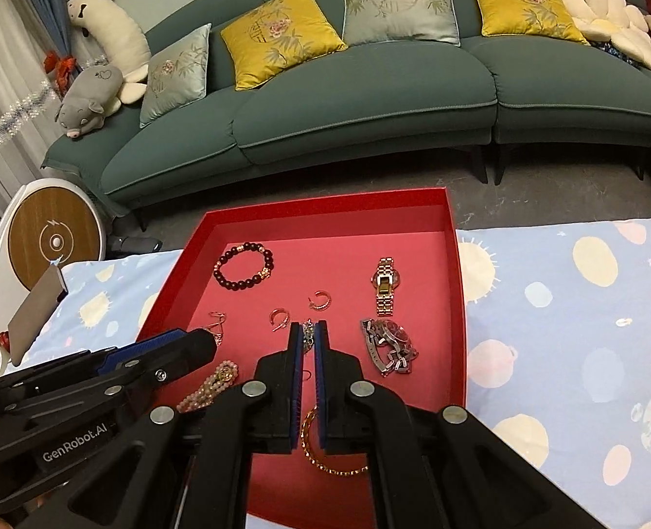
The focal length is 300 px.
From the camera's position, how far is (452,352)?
7.13 inches

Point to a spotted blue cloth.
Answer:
[575,307]

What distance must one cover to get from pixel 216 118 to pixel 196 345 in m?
0.857

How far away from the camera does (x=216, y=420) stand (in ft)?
0.211

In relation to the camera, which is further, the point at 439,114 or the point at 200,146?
the point at 200,146

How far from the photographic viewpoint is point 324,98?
66.1cm

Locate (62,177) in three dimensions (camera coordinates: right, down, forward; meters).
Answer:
(-1.109, -0.357, 0.859)

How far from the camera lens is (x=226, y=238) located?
320 millimetres

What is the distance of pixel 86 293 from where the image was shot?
357mm

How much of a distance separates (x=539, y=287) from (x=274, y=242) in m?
0.254

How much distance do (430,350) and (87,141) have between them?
142.3cm

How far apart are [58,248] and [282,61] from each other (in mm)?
1104

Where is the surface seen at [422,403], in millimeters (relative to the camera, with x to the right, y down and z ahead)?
(63, 90, 172)

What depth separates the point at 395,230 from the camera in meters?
0.268

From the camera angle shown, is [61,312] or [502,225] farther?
[502,225]

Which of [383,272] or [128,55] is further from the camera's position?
[128,55]

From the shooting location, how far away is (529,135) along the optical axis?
609mm

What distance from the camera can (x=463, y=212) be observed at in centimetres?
77.4

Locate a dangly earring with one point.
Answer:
(308, 335)
